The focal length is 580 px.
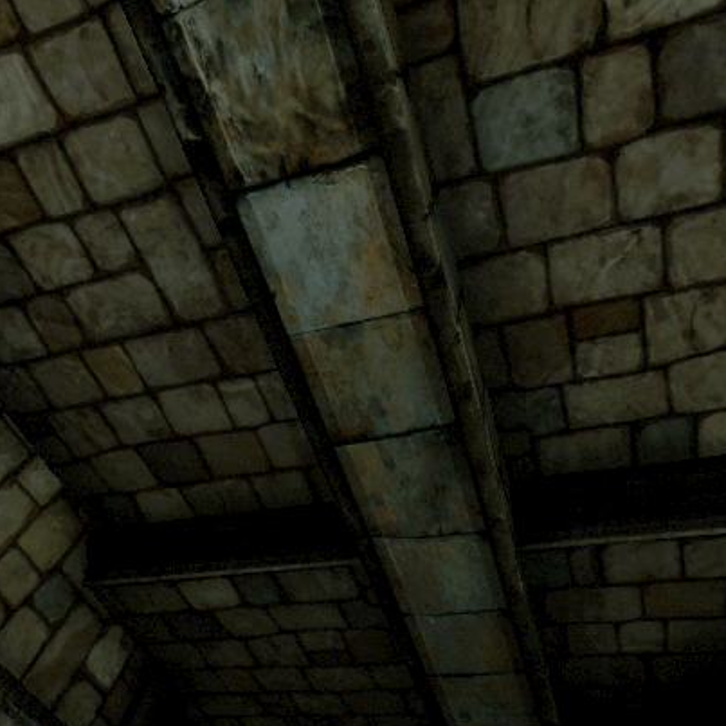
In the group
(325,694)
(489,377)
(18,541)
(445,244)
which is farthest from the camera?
(325,694)

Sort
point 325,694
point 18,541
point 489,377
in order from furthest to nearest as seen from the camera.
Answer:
point 325,694 > point 18,541 > point 489,377

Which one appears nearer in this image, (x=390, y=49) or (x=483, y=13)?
(x=390, y=49)

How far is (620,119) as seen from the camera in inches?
95.7

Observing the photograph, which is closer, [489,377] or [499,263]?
[499,263]

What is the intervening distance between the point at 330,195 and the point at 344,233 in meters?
0.14

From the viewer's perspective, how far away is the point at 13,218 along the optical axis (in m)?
3.27

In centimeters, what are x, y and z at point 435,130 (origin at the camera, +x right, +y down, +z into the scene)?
(33, -101, 260)

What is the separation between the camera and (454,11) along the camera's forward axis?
2.37m

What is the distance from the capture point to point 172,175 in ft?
9.70

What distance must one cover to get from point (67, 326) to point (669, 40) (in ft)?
11.1

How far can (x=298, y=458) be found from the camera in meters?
3.73

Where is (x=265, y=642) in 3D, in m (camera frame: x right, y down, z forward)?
(-0.73, 2.14, 4.30)

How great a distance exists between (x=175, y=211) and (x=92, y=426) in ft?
5.66

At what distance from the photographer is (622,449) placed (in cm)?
321

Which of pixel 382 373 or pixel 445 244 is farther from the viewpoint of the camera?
pixel 445 244

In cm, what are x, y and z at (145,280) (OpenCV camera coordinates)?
(-119, -44, 330)

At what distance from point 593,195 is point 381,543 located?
6.30 ft

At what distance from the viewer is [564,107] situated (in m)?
2.45

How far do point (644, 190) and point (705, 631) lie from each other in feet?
8.85

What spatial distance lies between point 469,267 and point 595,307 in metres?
0.66

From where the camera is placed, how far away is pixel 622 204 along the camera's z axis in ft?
8.50

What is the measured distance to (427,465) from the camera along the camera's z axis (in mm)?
2540
